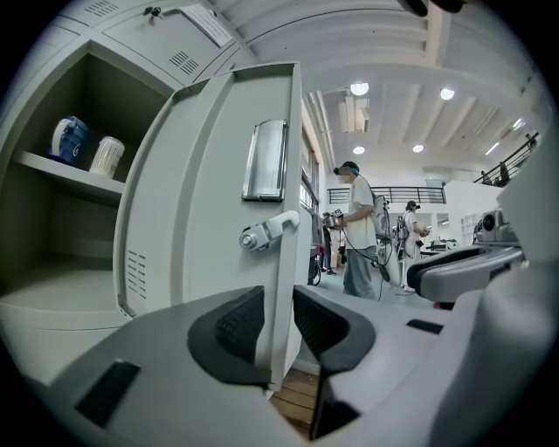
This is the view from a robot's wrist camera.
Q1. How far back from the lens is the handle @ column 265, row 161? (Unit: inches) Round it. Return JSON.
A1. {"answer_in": 5}

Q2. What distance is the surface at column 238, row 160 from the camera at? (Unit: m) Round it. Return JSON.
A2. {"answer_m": 0.14}

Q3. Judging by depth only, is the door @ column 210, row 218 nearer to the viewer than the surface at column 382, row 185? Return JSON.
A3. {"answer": true}

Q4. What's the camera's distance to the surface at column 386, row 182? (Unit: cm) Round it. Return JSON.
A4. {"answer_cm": 427}

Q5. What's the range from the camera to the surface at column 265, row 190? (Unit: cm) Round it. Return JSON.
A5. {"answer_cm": 12}

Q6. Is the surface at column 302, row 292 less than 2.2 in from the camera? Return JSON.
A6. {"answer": false}

